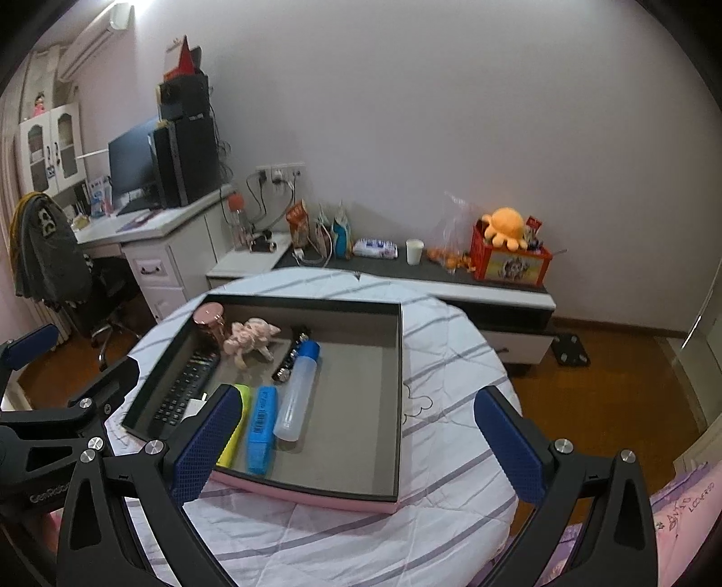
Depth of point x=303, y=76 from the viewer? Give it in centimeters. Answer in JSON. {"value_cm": 84.0}
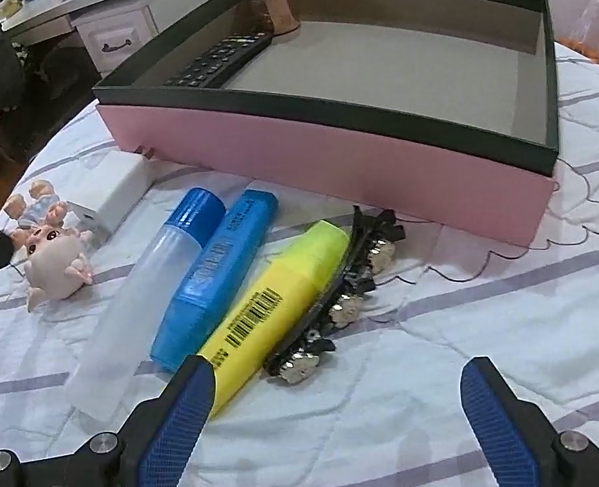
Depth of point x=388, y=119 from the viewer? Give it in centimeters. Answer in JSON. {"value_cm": 15.7}
